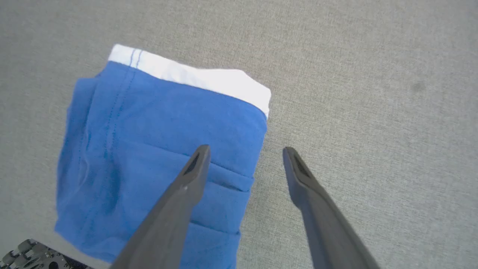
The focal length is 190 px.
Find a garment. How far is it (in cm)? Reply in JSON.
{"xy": [158, 107], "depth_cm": 14.7}
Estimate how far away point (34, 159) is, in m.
0.18
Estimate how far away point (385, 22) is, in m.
0.19
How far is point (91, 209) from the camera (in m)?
0.12
